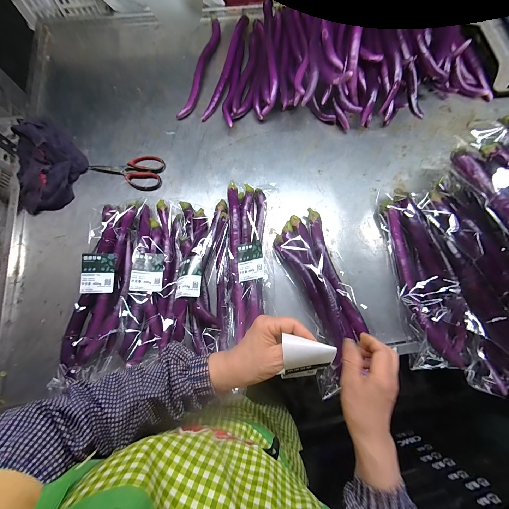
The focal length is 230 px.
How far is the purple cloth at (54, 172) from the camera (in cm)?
56.9
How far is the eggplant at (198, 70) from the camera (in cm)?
67.1
